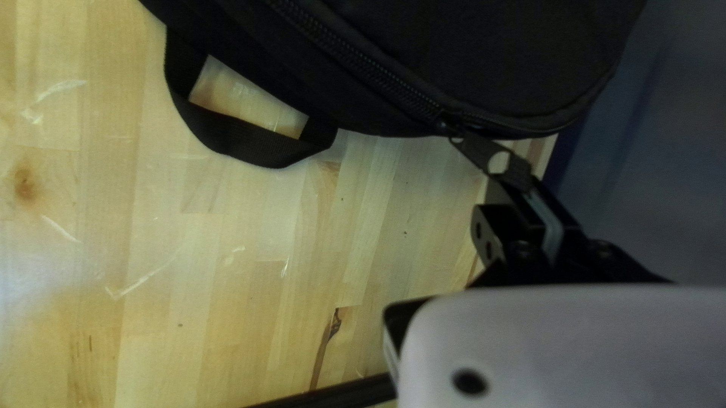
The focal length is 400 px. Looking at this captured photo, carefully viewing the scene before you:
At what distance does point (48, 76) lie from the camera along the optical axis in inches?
8.06

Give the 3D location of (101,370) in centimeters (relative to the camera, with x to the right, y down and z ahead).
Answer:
(-17.5, 11.8, 27.2)

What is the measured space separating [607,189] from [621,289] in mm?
559

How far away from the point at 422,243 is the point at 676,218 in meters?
0.34

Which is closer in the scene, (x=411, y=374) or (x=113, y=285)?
(x=411, y=374)

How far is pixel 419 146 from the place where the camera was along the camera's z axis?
347 mm

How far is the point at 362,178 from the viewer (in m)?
0.33

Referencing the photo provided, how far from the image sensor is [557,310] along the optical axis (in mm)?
75

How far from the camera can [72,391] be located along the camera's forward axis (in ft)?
0.87

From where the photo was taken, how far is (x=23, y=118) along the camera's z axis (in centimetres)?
20.5

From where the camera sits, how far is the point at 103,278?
9.92 inches

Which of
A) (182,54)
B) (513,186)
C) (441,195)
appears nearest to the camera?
(513,186)

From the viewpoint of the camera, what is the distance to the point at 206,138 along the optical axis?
0.25 metres

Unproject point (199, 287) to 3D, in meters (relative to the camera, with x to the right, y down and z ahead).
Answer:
(-0.114, 0.065, 0.288)

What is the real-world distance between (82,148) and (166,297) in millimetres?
114

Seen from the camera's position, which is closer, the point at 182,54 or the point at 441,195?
the point at 182,54

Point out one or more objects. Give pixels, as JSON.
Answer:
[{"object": "slider", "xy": [448, 123]}]

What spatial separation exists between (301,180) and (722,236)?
490mm
